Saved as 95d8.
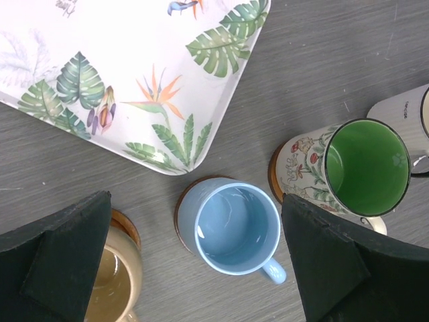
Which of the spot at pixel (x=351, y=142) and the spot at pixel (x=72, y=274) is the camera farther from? the spot at pixel (x=351, y=142)
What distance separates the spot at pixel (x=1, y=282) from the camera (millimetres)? 65 mm
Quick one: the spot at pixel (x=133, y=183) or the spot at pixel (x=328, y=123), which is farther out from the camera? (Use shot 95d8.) the spot at pixel (x=328, y=123)
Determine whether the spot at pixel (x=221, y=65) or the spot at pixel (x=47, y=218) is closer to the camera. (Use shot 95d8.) the spot at pixel (x=47, y=218)
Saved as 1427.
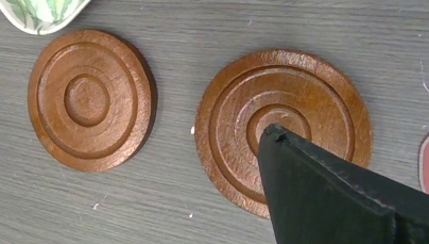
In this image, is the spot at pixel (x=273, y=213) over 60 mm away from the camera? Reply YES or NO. YES
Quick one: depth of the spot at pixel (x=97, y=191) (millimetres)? 360 mm
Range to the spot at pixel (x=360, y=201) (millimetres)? 92 mm
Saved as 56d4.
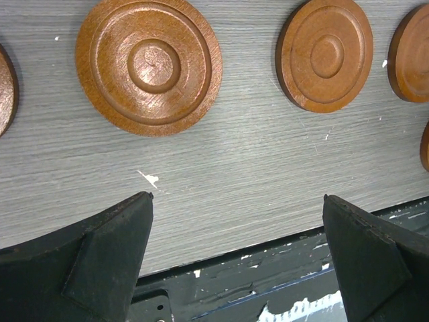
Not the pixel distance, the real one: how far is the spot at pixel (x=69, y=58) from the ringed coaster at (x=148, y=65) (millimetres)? 55 mm
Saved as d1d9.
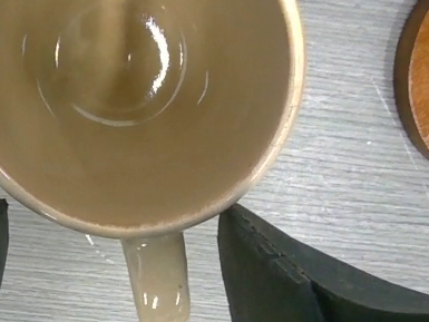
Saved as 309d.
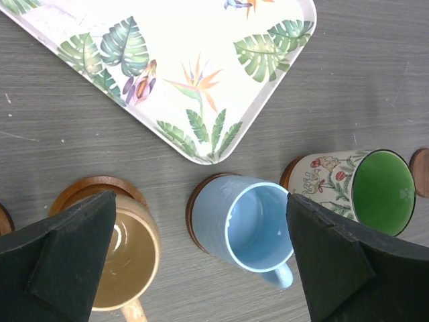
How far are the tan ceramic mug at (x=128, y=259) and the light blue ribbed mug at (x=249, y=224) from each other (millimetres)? 164 mm
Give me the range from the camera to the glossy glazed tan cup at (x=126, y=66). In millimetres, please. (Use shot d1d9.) 190 mm
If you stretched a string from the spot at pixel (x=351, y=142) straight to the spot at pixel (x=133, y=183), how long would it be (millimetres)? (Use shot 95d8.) 275 mm
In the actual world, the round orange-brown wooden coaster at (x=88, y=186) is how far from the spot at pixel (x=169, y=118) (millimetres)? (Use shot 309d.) 122 mm
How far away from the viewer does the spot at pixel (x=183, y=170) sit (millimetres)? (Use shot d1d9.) 145 mm
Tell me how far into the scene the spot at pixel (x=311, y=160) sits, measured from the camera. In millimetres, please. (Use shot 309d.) 392 mm
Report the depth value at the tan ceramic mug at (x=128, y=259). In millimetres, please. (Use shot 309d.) 277 mm
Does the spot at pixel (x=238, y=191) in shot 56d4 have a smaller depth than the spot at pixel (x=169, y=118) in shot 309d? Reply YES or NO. YES
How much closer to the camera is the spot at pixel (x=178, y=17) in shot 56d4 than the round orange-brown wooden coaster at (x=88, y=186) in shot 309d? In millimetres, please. 86 mm
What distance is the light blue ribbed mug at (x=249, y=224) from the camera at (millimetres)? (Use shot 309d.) 378 mm
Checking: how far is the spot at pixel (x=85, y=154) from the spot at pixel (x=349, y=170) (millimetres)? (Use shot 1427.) 273 mm
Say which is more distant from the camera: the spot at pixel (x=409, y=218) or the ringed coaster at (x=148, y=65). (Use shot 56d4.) the spot at pixel (x=409, y=218)
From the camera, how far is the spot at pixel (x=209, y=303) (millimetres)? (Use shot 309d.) 370 mm
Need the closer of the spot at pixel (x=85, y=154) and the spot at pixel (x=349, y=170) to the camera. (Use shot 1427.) the spot at pixel (x=349, y=170)
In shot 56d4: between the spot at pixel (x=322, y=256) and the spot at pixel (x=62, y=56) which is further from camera the spot at pixel (x=322, y=256)
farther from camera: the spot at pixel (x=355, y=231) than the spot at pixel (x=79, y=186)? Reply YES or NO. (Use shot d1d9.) YES
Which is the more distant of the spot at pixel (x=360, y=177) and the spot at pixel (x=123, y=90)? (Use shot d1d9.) the spot at pixel (x=360, y=177)
